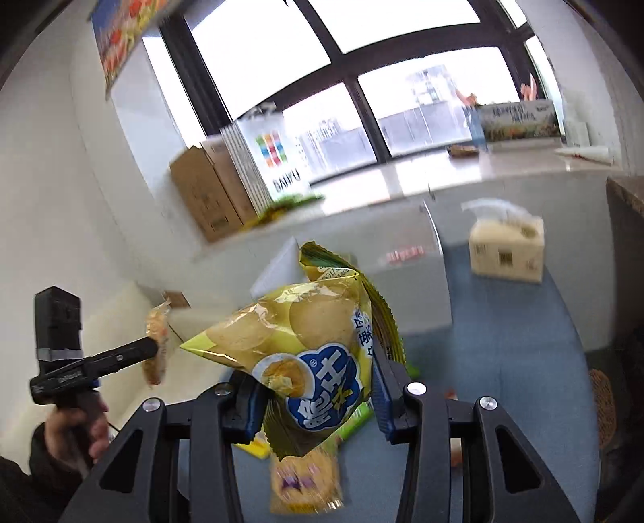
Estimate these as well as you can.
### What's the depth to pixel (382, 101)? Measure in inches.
It's roughly 31.7 inches from the lens.

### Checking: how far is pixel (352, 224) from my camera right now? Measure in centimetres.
That's 48.4 centimetres.

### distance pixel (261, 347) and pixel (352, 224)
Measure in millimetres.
Somewhere around 434 millimetres.

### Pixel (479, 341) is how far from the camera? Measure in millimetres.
The camera is 264 millimetres from pixel (479, 341).

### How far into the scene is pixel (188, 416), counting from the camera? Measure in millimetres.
Depth: 64 millimetres.

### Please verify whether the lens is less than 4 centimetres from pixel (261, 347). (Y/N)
N

